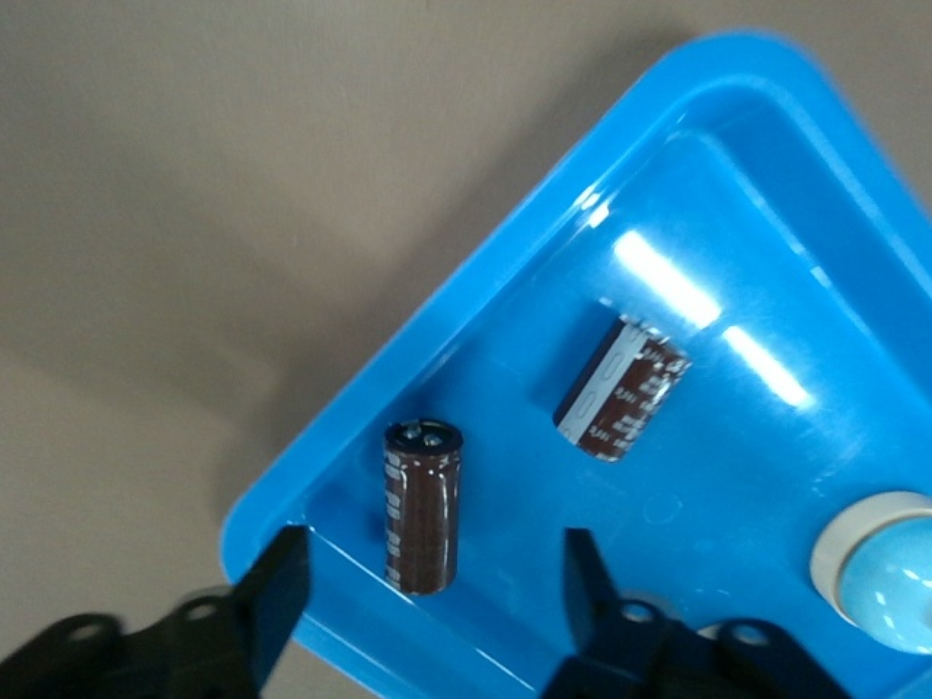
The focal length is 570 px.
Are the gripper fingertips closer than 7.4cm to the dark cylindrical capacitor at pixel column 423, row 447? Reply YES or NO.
YES

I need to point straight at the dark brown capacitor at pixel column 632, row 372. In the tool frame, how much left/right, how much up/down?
6.5cm to the right / 5.4cm up

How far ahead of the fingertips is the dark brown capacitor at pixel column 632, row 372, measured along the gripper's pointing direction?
3.0cm

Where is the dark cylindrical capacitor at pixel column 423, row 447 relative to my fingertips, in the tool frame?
0.7cm to the left / 2.6cm up / 4.1cm forward

